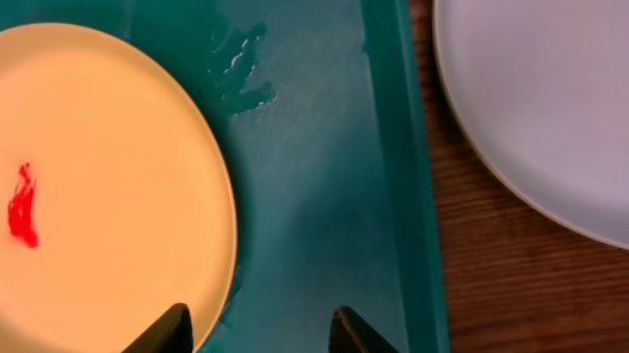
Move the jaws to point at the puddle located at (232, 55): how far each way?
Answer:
0.5 inches left; 2.0 inches up
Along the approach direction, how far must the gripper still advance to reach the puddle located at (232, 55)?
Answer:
4.7 inches
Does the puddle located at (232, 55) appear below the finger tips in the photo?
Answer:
no
